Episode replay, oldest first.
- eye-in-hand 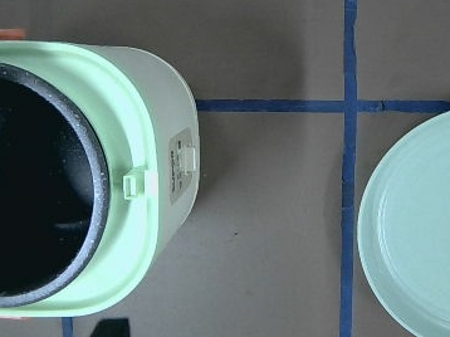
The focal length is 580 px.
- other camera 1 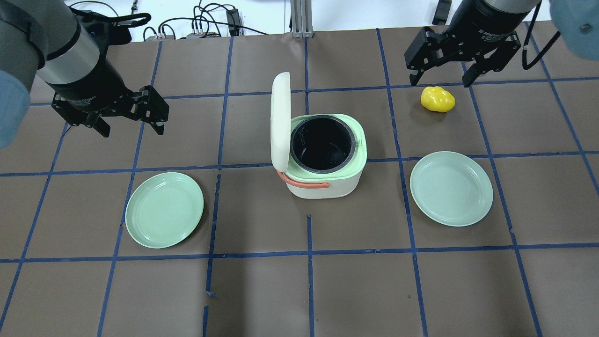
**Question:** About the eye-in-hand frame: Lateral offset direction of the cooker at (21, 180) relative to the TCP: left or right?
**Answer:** The cooker at (21, 180)? left.

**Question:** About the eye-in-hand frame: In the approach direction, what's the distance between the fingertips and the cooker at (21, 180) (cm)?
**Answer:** That'd be 27.6 centimeters.

